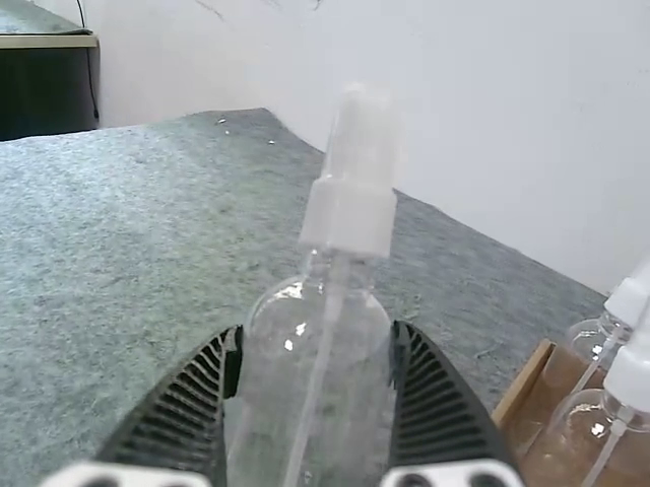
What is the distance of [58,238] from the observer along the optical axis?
0.393 m

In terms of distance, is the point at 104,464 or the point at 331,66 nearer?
the point at 104,464

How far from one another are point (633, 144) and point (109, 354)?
518 mm

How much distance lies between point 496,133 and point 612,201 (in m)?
0.150

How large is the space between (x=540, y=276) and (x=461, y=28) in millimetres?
301

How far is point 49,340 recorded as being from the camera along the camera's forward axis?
0.980 ft

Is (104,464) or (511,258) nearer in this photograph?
(104,464)

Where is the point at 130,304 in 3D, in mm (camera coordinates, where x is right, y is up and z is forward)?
(-150, -44, 337)

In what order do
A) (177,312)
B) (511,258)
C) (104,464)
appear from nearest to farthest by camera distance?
(104,464), (177,312), (511,258)

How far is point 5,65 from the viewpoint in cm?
105.7

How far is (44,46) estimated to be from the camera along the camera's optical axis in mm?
1071

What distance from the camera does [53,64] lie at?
1.114m

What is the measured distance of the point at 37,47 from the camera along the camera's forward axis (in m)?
1.074

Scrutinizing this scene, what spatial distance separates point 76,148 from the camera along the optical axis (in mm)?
524

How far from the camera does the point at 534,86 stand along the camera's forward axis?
0.511 meters

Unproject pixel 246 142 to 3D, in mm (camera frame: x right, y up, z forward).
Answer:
(-120, 140, 624)

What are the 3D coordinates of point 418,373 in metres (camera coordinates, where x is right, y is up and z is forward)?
(0.020, -0.031, 0.109)

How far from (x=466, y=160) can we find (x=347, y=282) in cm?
51.6

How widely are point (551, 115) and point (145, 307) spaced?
18.08 inches

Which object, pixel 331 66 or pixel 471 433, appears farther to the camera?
pixel 331 66

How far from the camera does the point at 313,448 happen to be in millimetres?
124

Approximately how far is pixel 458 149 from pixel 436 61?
0.113 metres

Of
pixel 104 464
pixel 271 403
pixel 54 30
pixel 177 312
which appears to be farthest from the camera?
pixel 54 30
